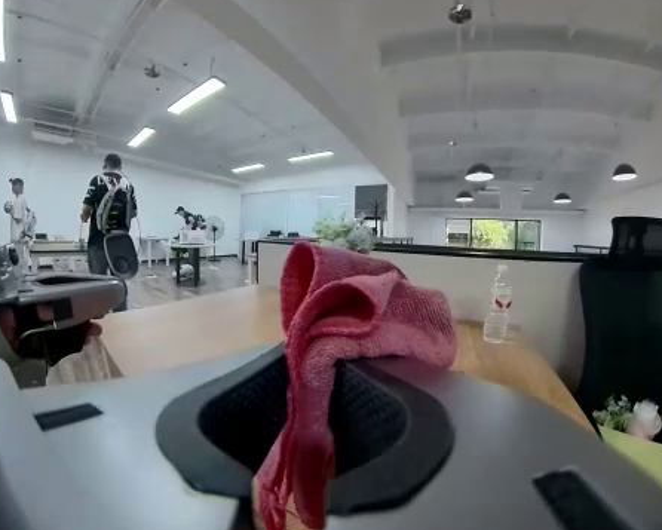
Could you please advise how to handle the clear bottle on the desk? Grip it gently around the middle and keep it upright so that it doesn't get crushed or tip over.
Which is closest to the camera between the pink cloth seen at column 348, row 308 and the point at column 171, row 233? The closer one is the pink cloth seen at column 348, row 308.
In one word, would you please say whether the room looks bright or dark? Bright
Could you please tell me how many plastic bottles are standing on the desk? One bottle
